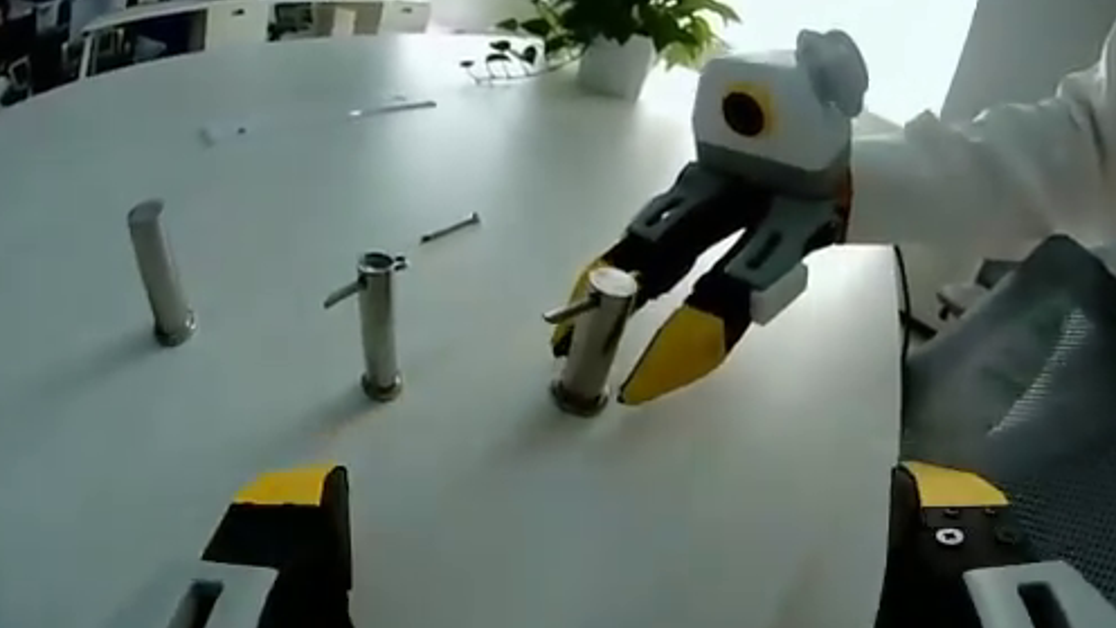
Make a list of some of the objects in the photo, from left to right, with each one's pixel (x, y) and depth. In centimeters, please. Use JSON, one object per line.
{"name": "metal cylinder", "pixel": [376, 271], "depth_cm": 15.0}
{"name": "metal cylinder", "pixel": [581, 388], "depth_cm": 20.2}

